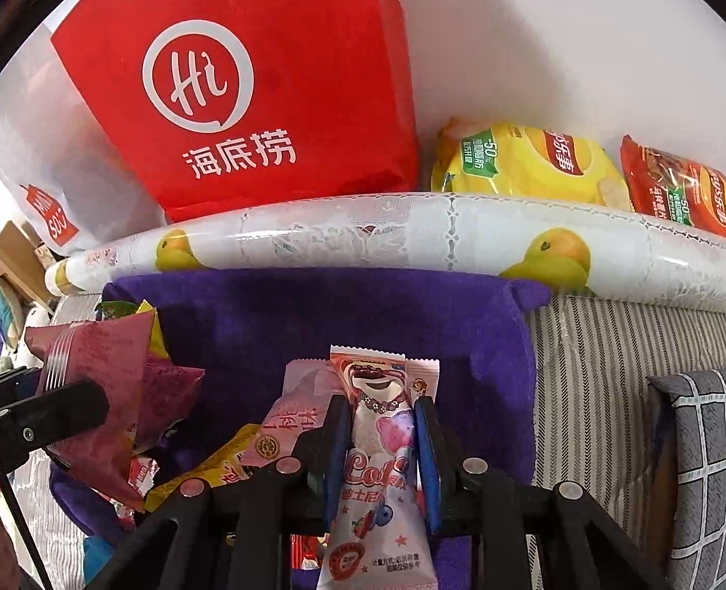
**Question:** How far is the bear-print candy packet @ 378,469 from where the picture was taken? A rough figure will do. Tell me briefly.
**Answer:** The bear-print candy packet @ 378,469 sits about 9 cm away.

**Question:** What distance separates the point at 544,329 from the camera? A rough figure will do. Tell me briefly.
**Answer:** 18 cm, roughly.

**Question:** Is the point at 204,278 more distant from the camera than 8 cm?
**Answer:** yep

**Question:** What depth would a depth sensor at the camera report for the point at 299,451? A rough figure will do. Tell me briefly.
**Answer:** It's roughly 8 cm from the lens.

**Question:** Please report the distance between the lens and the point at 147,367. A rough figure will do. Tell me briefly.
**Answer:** About 15 cm.

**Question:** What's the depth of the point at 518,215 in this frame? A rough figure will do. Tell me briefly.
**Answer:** Close to 15 cm.

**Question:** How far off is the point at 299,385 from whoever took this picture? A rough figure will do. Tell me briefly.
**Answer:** It's about 16 cm away.

